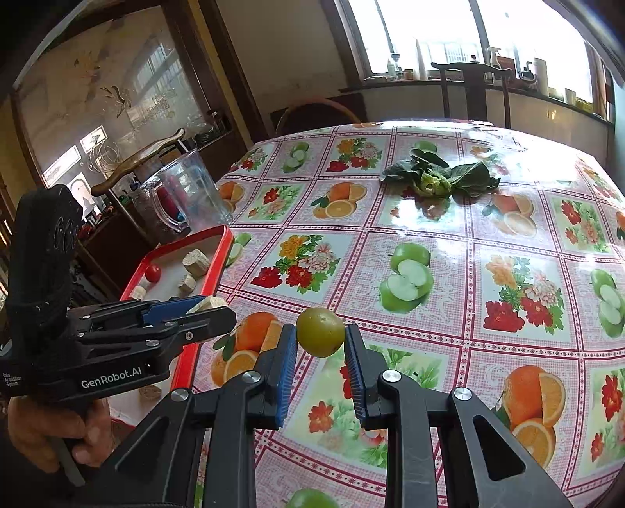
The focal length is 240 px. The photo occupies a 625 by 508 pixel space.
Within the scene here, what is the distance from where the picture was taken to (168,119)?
1.09 metres

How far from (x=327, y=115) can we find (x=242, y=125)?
629mm

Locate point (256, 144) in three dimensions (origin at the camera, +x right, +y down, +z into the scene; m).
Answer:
(-0.154, -0.313, 0.535)

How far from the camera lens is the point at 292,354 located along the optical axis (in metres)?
0.10

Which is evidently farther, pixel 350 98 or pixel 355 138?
pixel 350 98

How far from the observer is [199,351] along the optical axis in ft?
0.74

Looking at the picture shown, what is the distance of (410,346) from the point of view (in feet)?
0.56

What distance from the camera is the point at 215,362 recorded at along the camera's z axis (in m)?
0.21

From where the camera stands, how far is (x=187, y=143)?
1146 millimetres

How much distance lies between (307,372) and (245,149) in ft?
5.73

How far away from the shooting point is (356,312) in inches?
8.26

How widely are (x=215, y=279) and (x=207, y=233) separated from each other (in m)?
0.11

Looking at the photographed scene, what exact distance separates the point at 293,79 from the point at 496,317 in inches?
72.83

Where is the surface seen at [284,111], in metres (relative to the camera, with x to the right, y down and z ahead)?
(-0.256, -1.220, 1.560)

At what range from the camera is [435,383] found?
0.475 feet

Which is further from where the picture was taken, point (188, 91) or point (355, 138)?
point (188, 91)

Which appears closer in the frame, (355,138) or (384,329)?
(384,329)
